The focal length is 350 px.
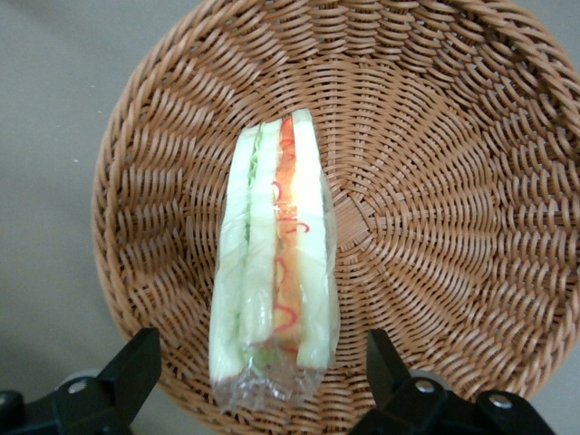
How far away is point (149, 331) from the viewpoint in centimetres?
14.2

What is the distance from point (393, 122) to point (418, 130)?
1.7 cm

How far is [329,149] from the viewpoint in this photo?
0.235 m

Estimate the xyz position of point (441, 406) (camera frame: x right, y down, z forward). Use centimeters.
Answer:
(4.2, 5.1, 9.7)

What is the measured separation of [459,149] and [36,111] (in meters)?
0.293

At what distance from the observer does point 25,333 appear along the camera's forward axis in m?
0.264

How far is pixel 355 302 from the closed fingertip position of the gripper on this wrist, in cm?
10.0

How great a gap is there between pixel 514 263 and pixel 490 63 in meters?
0.127

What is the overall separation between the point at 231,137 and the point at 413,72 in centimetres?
12.8

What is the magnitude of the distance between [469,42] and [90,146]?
25.5 cm

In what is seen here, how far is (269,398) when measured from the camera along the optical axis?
0.133 metres

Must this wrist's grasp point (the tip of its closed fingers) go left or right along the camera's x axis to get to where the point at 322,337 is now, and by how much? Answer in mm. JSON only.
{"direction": "right", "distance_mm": 24}

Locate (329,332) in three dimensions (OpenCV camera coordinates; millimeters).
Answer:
(15, 45, 142)

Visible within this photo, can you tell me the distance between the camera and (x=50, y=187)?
9.89 inches

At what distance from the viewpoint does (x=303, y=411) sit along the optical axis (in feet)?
0.766

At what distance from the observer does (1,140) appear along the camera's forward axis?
248mm

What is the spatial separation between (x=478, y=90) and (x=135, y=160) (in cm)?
21.4

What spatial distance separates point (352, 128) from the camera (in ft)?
0.767

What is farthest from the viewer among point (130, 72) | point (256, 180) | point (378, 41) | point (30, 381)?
point (30, 381)

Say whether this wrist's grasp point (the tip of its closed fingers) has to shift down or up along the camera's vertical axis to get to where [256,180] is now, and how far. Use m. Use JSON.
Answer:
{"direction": "up", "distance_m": 0.073}

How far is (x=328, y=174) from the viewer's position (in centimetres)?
23.7

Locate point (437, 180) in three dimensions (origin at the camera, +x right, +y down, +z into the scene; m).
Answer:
(0.097, -0.028, 0.234)

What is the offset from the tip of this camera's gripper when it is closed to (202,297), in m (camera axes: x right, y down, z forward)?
(-0.052, 0.001, 0.086)

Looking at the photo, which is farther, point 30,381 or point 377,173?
point 30,381

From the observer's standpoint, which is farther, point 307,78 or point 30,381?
point 30,381

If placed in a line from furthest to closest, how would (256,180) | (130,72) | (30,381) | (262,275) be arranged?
(30,381)
(130,72)
(256,180)
(262,275)

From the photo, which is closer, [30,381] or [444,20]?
[444,20]
